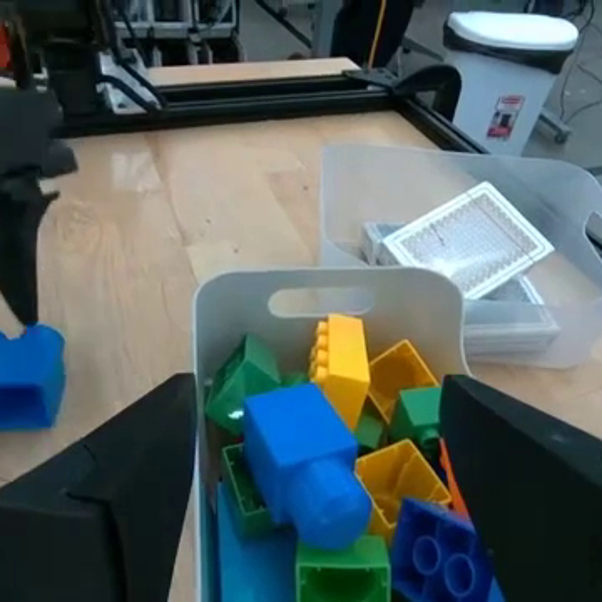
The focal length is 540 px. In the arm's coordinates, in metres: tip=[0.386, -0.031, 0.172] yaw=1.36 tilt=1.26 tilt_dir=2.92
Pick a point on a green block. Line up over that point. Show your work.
Green block: at (343, 576)
Going straight down, the gripper lands: below the image
Gap right in the image ~ 0.016 m
Gap up in the image ~ 0.007 m
Image right, in the arm's axes = (cos(yaw), sin(yaw)) = (cos(1.36), sin(1.36)) = (0.209, 0.978)
Image up, in the arm's axes = (-sin(yaw), cos(yaw)) = (-0.978, 0.209)
Move = gap right * image right + gap up * image up = 0.016 * (0.209, 0.978) + 0.007 * (-0.978, 0.209) = (-0.004, 0.017) m
Target = tip + move = (0.386, -0.031) + (-0.004, 0.017) = (0.382, -0.014) m
Distance to move = sqrt((-0.004)**2 + 0.017**2) = 0.017 m
Lined up before moving (within 0.02 m)? 0.017 < 0.02, so yes
